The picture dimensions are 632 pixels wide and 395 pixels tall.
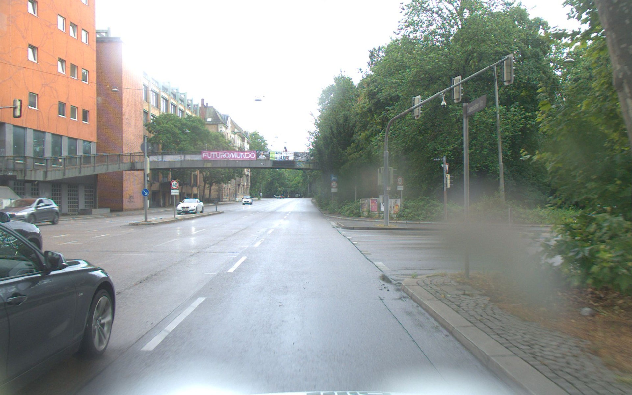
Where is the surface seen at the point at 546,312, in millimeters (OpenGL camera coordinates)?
(2853, -1424, -6721)

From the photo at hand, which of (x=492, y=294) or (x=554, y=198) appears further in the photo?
(x=554, y=198)

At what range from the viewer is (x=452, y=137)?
47165mm

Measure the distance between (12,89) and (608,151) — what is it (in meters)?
46.4

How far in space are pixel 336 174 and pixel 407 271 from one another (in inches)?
1492

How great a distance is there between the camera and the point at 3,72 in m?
42.7

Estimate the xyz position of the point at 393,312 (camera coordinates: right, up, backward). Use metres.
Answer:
(1.00, -1.55, -7.32)

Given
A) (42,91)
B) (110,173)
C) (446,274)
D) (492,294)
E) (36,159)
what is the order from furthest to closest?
(110,173)
(42,91)
(36,159)
(446,274)
(492,294)

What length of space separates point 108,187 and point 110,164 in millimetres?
10291

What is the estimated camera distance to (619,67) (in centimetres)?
846

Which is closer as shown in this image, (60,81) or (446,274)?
(446,274)

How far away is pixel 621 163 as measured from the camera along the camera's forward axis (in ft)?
27.0

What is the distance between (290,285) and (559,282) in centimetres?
443

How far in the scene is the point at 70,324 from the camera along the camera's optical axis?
4578 millimetres

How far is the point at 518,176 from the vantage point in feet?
147

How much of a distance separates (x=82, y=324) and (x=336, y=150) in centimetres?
4376

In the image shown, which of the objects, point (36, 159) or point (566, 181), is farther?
point (36, 159)

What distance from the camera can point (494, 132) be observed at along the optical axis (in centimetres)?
4503

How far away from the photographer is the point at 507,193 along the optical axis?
44.5m

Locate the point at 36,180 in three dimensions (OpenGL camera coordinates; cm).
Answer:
(-2229, 100, -4158)

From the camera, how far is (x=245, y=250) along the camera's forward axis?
1566 centimetres

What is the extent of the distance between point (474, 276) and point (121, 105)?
60.0 meters

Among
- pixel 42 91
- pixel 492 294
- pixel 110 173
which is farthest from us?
pixel 110 173
